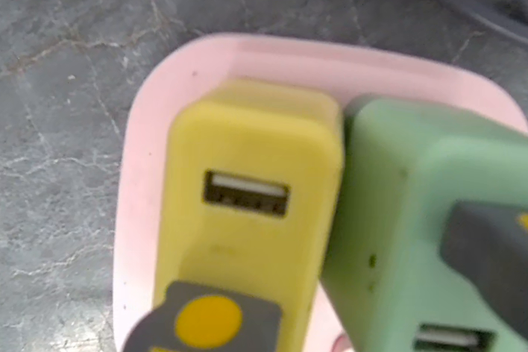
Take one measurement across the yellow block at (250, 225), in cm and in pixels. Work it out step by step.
Physical size ≈ 2.8 cm
Endpoints: (161, 210), (328, 238)
Size in the image = sqrt((328 - 161)^2 + (238 - 210)^2) = 169 px
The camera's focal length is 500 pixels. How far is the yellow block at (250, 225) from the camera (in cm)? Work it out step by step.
Depth = focal length * physical size / size in the image = 500 * 2.8 / 169 = 8.3 cm
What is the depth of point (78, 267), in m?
0.17
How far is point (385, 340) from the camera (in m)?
0.09
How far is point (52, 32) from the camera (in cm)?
14.1
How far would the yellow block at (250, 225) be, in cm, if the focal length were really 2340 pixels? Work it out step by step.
Depth = focal length * physical size / size in the image = 2340 * 2.8 / 169 = 38.8 cm
